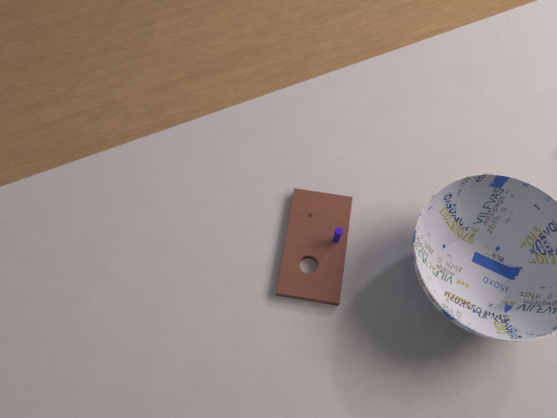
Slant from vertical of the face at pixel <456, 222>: 39°
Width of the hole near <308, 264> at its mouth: 30 mm
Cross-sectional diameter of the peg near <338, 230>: 11 mm
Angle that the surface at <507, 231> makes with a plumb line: 39°
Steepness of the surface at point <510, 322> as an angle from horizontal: 54°
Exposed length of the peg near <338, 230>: 45 mm
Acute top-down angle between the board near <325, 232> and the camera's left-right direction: 80°
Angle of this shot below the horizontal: 67°
